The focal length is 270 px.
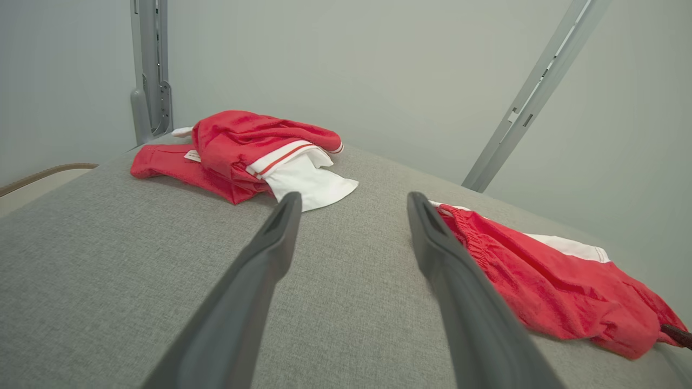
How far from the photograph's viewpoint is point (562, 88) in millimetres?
647

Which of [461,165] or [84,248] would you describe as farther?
[461,165]

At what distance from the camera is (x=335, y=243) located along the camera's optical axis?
0.890 feet

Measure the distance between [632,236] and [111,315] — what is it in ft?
4.101

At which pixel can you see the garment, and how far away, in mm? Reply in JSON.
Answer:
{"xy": [545, 281], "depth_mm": 257}

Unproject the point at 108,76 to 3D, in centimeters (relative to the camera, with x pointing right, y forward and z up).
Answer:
(-54.6, 58.6, 25.3)

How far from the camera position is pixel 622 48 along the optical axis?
0.580 meters

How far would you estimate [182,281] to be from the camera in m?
0.202

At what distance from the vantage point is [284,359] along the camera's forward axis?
181 mm

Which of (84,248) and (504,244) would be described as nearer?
(84,248)

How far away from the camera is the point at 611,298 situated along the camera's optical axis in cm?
26.1

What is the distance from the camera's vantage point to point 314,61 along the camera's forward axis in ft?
2.350

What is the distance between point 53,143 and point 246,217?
21.68 inches

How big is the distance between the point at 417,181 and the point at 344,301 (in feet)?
0.912

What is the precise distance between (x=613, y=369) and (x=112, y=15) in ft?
3.277

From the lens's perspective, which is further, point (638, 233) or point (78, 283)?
point (638, 233)

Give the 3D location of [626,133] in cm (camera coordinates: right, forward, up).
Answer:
(74.2, 66.6, 14.1)

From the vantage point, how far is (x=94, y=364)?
0.494 ft
